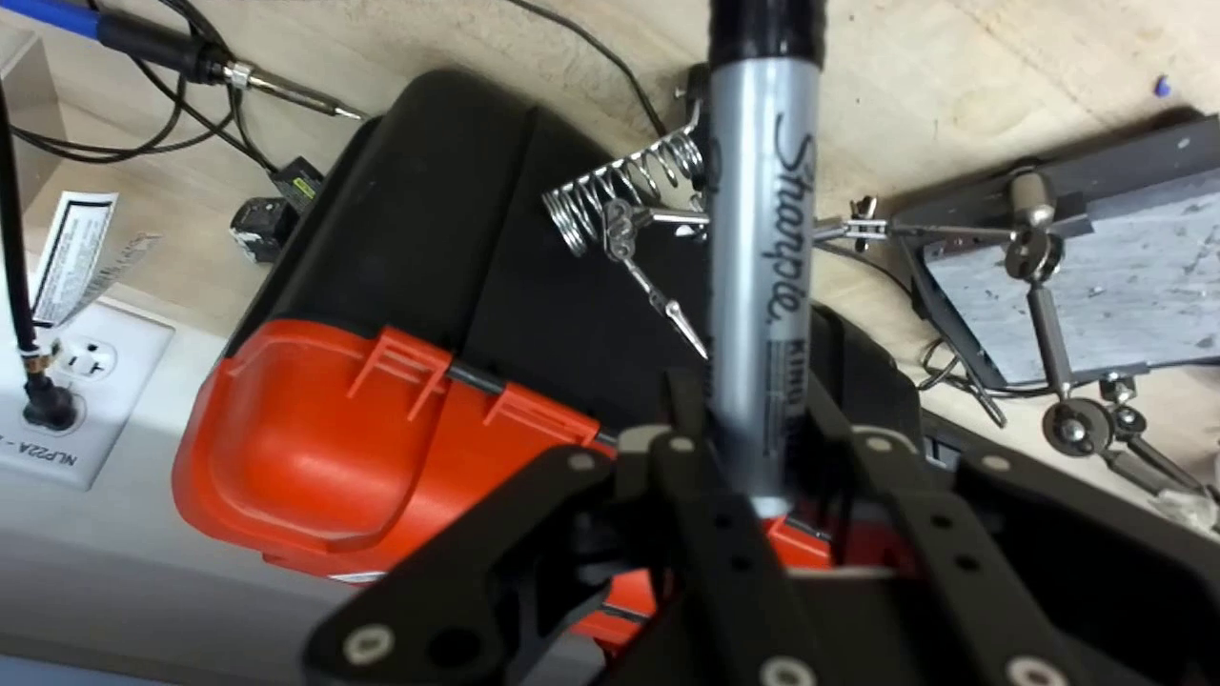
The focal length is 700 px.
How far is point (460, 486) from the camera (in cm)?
25.3
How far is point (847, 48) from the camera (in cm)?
29.8
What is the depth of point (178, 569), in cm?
47.3
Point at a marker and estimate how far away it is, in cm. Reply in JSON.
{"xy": [762, 238], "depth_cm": 13.3}
